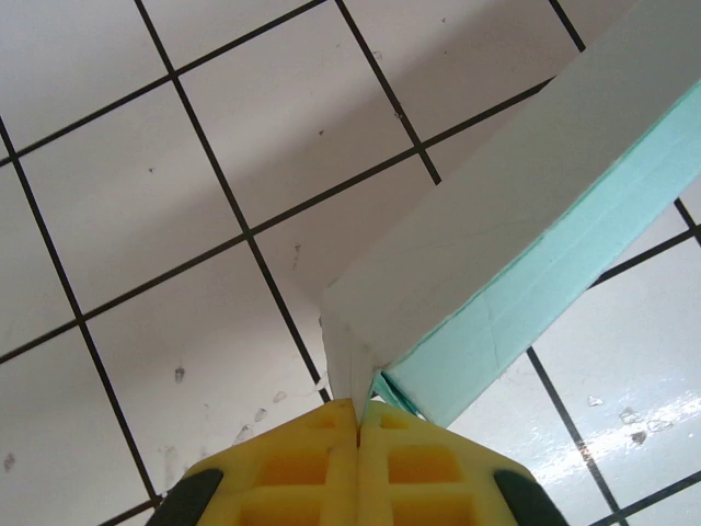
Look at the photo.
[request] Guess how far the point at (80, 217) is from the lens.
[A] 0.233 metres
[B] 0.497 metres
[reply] [A] 0.233 metres
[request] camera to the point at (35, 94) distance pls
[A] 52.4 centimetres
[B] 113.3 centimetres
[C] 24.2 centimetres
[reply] [C] 24.2 centimetres
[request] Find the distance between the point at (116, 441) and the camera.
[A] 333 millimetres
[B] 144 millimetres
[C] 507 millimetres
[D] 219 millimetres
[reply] [D] 219 millimetres
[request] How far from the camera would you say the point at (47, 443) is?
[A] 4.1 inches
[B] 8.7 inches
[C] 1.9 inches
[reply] [B] 8.7 inches
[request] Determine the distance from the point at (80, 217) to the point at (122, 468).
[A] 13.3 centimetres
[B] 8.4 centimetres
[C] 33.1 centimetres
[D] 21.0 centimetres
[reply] [A] 13.3 centimetres
